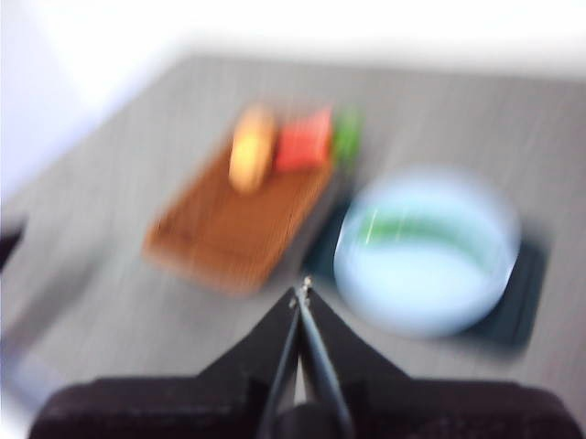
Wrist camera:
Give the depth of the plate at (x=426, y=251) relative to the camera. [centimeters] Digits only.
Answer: 50.6
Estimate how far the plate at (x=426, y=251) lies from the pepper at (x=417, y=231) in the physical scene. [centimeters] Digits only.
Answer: 3.0
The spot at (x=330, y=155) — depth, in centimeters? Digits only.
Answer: 59.5
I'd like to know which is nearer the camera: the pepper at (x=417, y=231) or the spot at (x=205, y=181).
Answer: pepper at (x=417, y=231)
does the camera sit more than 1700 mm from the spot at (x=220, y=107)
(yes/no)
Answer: No.
